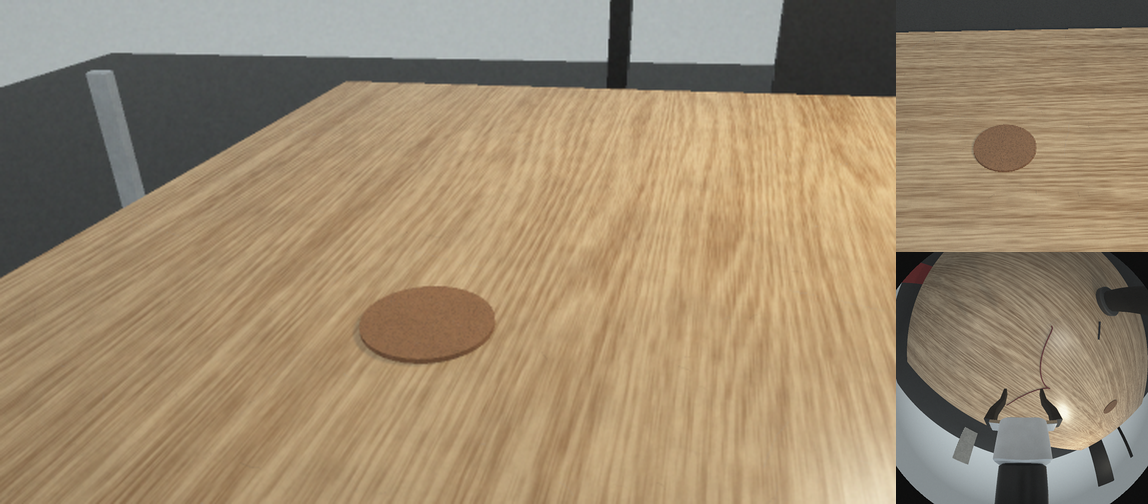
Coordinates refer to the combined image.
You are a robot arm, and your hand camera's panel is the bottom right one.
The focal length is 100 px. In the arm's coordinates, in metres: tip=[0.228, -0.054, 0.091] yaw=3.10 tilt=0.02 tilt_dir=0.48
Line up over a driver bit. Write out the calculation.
Driver bit: at (1099, 330)
Where the gripper would land: (1024, 370)
Offset right in the image ≈ 0.206 m
Offset up in the image ≈ 0.134 m
Image right, in the arm's axes = (cos(yaw), sin(yaw)) = (cos(3.10), sin(3.10)) = (-0.999, 0.042)
Image up, in the arm's axes = (-sin(yaw), cos(yaw)) = (-0.042, -0.999)
Move = offset right × image right + offset up × image up = 0.206 × (-0.999, 0.042) + 0.134 × (-0.042, -0.999) = (-0.211, -0.125) m
Goal = tip + move = (0.228, -0.054) + (-0.211, -0.125) = (0.017, -0.179) m
Distance to move = √((-0.211)² + (-0.125)²) = 0.245 m
Already lined up (within 0.02 m)? 0.245 ≥ 0.02, so no
